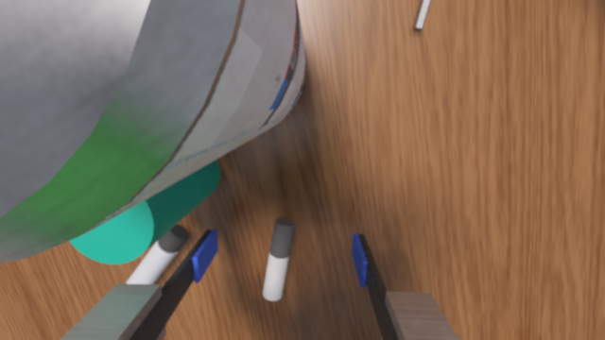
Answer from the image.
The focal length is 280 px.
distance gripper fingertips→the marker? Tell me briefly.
66 mm, roughly.

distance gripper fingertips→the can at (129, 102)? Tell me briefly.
123 mm, roughly.

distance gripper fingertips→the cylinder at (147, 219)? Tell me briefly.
66 mm, roughly.

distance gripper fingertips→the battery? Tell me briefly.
14 mm, roughly.

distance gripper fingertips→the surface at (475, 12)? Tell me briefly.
134 mm, roughly.

